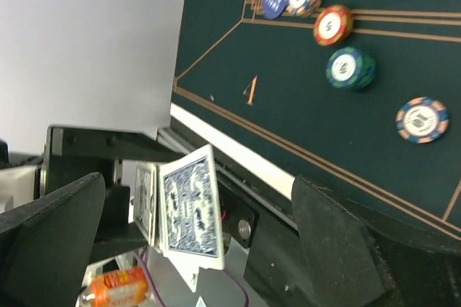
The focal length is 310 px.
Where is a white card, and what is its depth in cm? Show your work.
Location: (191, 222)
Endpoints: (185, 156), (193, 264)
Size in the image = sqrt((193 - 185)**2 + (264 - 156)**2) = 108 px
Real size ~ 6.5 cm
Distance from the camera = focal length * real size / size in the image = 310 * 6.5 / 108 = 18.7 cm
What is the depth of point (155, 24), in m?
0.687
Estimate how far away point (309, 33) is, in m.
0.388
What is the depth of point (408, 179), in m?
0.296
